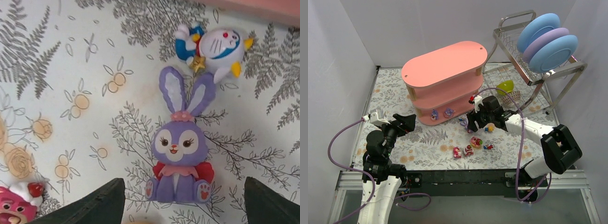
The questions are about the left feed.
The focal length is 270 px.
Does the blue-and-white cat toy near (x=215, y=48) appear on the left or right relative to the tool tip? right
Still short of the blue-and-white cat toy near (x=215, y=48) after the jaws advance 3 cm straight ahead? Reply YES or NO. YES
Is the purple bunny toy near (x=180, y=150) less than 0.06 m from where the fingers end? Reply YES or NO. YES
